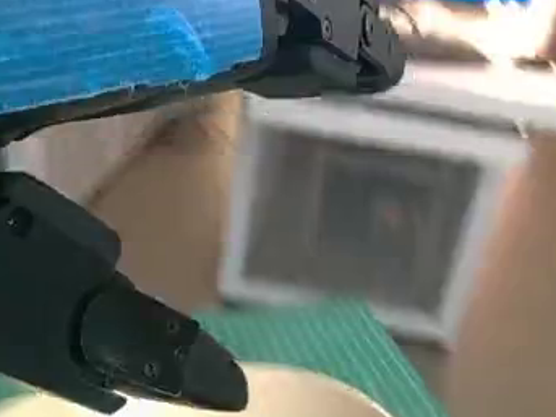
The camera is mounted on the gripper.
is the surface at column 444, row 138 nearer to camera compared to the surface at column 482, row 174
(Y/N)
Y

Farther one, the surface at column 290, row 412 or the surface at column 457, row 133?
The surface at column 457, row 133

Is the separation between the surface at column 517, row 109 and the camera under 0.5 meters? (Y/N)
N

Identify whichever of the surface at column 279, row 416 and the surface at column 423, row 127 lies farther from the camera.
The surface at column 423, row 127

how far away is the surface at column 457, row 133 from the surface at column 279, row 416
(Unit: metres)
About 1.04 meters

